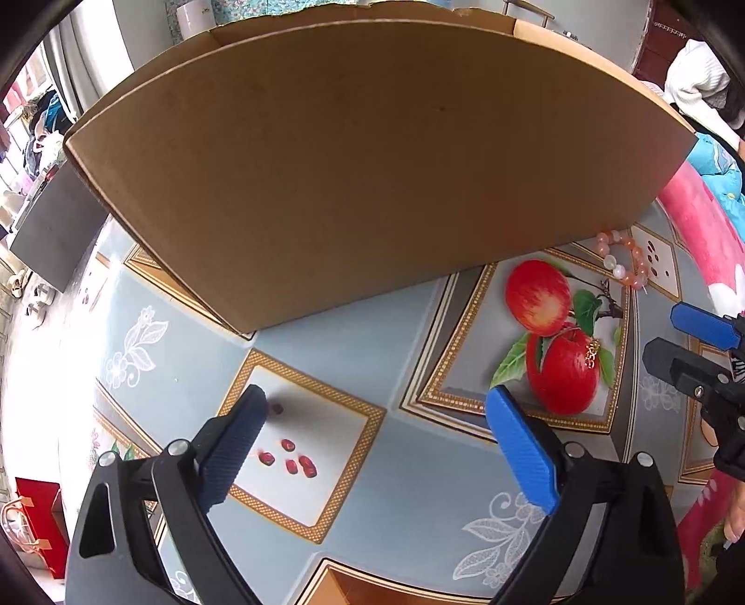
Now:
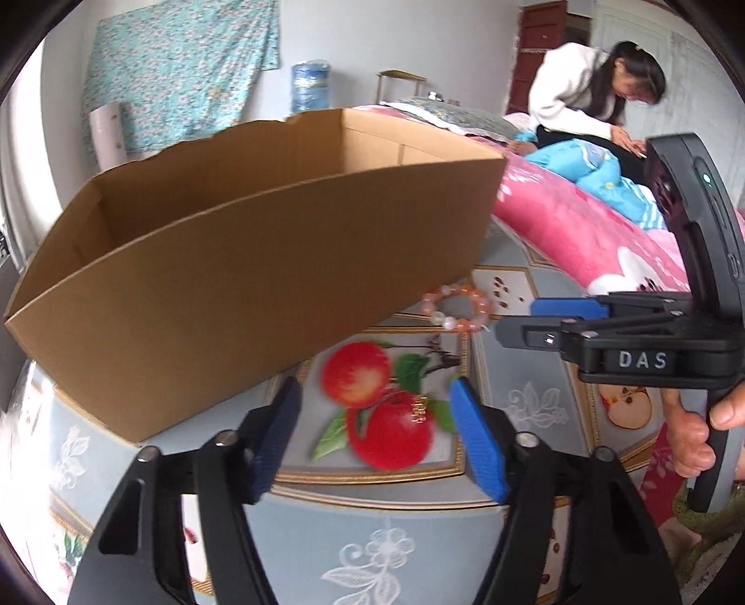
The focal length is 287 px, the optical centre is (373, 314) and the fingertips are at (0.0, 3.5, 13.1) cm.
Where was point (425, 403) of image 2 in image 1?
[596, 348]
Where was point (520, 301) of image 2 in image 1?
[666, 275]
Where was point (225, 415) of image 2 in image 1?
[379, 313]
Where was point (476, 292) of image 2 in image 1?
[636, 249]
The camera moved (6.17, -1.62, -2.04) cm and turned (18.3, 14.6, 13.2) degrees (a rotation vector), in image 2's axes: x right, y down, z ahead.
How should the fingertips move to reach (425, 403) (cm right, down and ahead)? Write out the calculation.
Same point in image 1: (596, 348)
Lens distortion: too large to triangulate
Estimated depth ≈ 15.8 cm
Right of the camera ≈ 3.1 cm
Down from the camera ≈ 5.2 cm
Offset = (right, down, depth) - fingertips = (3.1, 5.2, 15.8) - (0.0, 3.5, 13.1) = (3.1, 1.7, 2.7) cm
Would the fingertips close on that exact spot? no
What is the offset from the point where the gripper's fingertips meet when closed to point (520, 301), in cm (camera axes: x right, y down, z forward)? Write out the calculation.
Same point in image 1: (666, 275)
Lens distortion: too large to triangulate
Estimated depth ≈ 22.1 cm
Right of the camera ≈ 12.6 cm
Down from the camera ≈ -1.1 cm
Offset = (right, down, depth) - fingertips = (12.6, -1.1, 22.1) - (0.0, 3.5, 13.1) = (12.6, -4.6, 9.0) cm
Would the fingertips close on that exact spot? no
